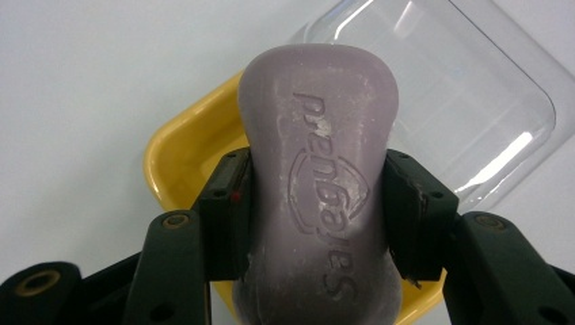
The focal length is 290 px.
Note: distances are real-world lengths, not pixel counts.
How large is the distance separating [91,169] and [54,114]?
1.64 inches

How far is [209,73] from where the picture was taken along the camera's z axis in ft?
0.567

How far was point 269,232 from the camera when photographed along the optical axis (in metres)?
0.082

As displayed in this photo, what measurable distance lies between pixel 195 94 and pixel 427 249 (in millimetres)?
146

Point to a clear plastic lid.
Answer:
(448, 102)

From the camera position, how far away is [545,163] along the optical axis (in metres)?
0.159

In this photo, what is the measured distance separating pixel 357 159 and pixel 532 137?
5.48 inches

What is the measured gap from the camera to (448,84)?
165 mm

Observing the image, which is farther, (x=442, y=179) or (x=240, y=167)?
(x=442, y=179)

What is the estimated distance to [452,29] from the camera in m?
0.169

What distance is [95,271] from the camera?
16.1 cm

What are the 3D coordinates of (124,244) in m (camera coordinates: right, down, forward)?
(-0.090, 0.046, 0.163)

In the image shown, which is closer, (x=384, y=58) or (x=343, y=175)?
(x=343, y=175)

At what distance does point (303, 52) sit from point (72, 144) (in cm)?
15.6

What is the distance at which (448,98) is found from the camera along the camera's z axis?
0.540 ft

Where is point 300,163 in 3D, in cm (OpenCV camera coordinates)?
(0.4, 0.0, 8.3)

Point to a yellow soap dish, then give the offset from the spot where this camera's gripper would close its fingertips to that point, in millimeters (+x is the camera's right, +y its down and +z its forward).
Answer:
[186, 159], offset (-61, -8, 35)

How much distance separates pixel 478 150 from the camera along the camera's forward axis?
0.161m

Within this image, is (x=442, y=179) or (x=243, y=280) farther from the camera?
(x=442, y=179)

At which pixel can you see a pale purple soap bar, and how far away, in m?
(319, 183), 0.082 m
